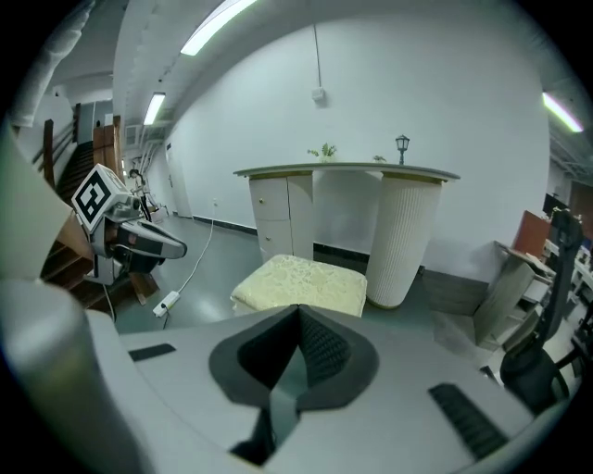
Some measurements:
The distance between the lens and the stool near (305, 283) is 39.7 centimeters.
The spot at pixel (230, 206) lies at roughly 186.9 centimeters from the camera.
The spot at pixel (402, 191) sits 47.4 centimeters from the camera.
